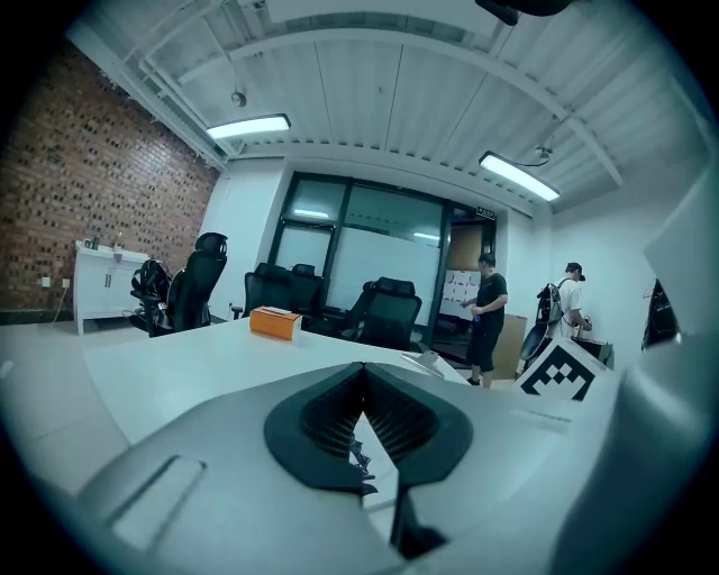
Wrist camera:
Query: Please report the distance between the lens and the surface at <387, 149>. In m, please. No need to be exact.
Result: 1.98 m
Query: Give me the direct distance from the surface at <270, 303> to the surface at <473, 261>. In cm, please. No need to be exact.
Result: 285 cm
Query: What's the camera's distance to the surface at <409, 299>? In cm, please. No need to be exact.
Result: 147 cm
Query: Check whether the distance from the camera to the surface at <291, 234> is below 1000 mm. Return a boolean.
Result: False
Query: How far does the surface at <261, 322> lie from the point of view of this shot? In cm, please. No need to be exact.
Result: 49 cm
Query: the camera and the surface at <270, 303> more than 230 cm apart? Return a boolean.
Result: False
